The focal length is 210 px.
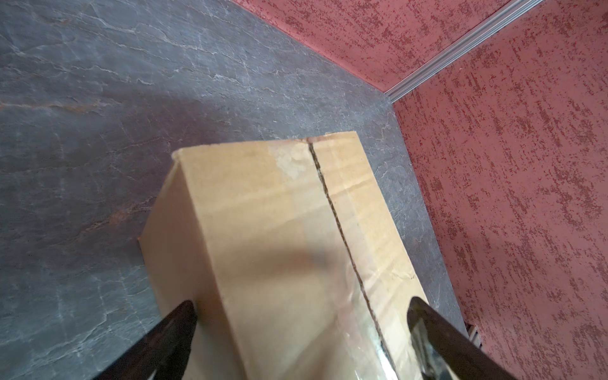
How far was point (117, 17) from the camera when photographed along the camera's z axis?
9.45 inches

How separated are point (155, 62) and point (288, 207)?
10.32 inches

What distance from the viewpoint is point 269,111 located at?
350 mm

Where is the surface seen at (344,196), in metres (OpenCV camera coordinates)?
(0.029, 0.005, 0.145)

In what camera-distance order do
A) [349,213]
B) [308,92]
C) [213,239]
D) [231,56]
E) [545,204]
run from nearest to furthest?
[213,239]
[349,213]
[231,56]
[308,92]
[545,204]

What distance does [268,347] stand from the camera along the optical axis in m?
0.085

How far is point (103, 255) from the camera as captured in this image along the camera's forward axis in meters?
0.175

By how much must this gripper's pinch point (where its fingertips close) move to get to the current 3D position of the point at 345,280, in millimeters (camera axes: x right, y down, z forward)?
(26, -2, 28)

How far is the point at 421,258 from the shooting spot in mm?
532

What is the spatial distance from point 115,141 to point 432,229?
0.721 m

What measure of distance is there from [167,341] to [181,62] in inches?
11.91

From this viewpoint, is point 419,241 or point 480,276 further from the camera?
point 480,276

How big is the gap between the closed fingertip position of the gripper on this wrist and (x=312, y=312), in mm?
10

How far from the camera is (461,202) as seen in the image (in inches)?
25.06

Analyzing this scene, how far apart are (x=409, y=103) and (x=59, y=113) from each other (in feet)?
2.769

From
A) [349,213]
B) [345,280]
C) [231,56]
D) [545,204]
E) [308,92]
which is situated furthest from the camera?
[545,204]

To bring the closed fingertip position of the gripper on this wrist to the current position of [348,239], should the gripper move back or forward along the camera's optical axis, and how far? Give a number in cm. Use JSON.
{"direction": "forward", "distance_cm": 4.0}

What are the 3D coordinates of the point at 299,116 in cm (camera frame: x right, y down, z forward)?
(-0.4, -12.5, 39.5)

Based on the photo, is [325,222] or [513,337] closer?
[325,222]

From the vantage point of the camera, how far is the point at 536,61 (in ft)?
1.726

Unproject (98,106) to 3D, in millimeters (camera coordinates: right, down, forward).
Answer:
(-194, -73, 204)

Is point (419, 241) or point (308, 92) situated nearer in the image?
point (308, 92)

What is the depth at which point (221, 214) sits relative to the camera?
90 millimetres

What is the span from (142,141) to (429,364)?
10.78 inches

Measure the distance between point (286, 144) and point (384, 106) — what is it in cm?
65.5

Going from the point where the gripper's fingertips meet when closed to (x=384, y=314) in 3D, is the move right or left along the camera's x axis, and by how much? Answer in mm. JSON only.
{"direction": "right", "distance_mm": 51}

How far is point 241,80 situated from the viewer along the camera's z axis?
32.9 centimetres
